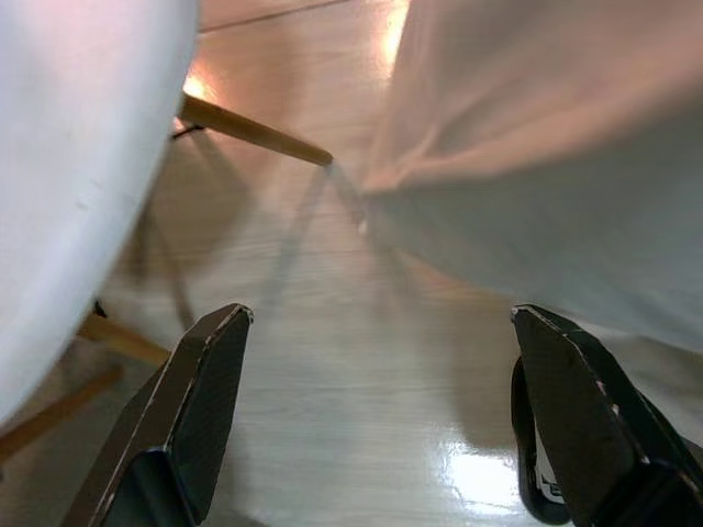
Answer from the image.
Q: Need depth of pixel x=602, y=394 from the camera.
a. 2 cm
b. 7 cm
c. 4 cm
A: b
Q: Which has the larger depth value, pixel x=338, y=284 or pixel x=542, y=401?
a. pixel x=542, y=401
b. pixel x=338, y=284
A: b
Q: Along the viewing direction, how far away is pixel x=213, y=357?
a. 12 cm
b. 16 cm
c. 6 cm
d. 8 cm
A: d
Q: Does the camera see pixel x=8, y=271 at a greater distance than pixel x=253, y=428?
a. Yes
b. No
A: b
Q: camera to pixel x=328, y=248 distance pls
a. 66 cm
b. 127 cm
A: a
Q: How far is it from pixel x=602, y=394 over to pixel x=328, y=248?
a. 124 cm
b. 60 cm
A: b
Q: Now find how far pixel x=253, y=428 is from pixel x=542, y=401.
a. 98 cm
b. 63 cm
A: b
